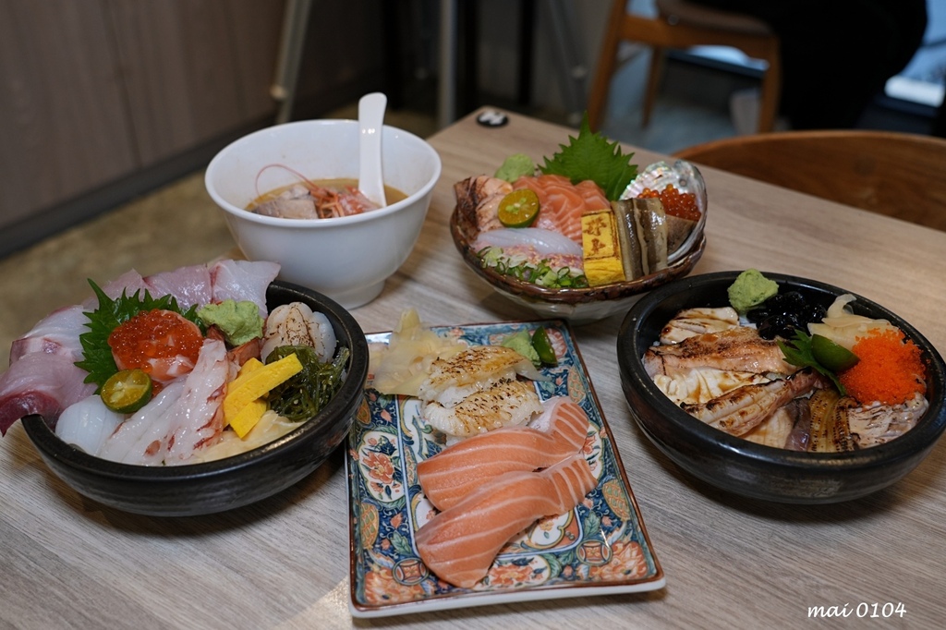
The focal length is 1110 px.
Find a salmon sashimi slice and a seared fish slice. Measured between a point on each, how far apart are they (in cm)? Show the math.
Salmon sashimi slice: pixel (499, 517), depth ≈ 57.2 cm
Seared fish slice: pixel (719, 353), depth ≈ 63.6 cm
Difference in the image plane ≈ 15.2 cm
Depth difference = 63.6 - 57.2 = 6.4 cm
Straight-line distance = sqrt(difference in the image plane^2 + depth difference^2) = sqrt(15.2^2 + 6.4^2) = 16.5 cm
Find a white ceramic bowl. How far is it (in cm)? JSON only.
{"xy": [325, 241], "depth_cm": 69.6}
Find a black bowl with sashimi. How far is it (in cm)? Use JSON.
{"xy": [226, 470], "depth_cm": 55.1}
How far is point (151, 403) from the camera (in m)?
0.595
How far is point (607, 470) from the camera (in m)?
0.619
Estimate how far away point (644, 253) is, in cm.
70.3
